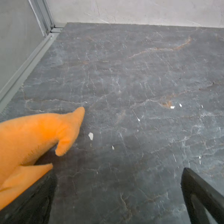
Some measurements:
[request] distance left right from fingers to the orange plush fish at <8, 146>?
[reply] Left: 102 mm
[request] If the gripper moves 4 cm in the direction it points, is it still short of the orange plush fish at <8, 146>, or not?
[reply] No
